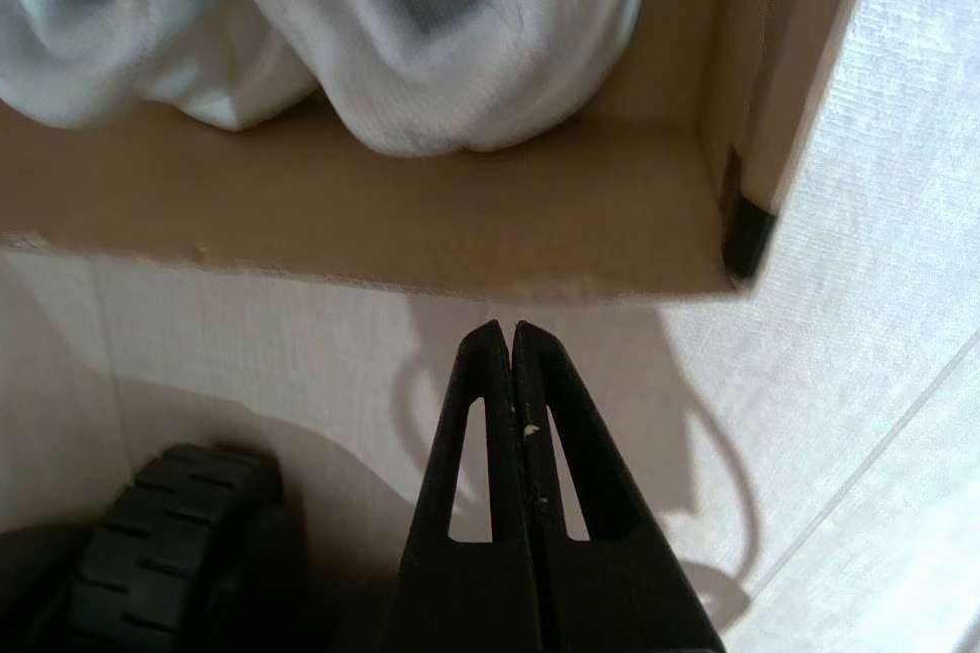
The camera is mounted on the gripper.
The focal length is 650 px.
Which way the box at <620, 209> moves to reach the black wheel, left or right in the image: left.
the box at <620, 209> is the destination; in depth from the camera, the black wheel goes closer
The way the black wheel must go, vertically in the frame, to land at the box at <620, 209> is up.
